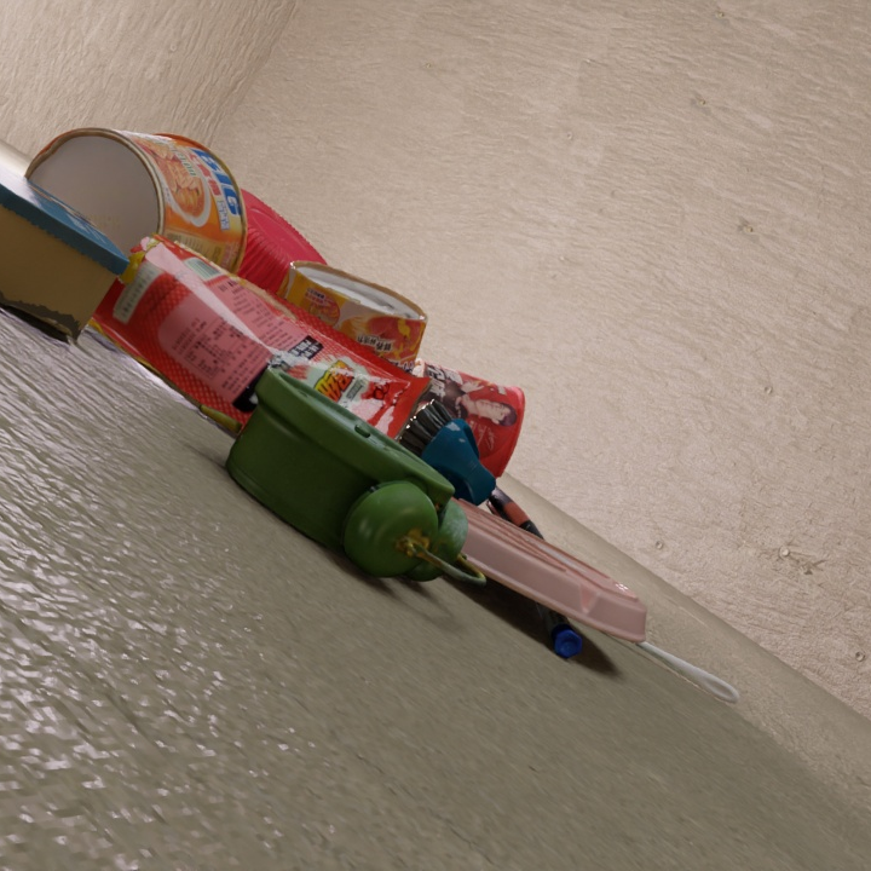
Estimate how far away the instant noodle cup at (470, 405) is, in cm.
110.8
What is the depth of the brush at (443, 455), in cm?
88.0
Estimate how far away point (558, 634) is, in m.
0.721
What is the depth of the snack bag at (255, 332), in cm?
71.7
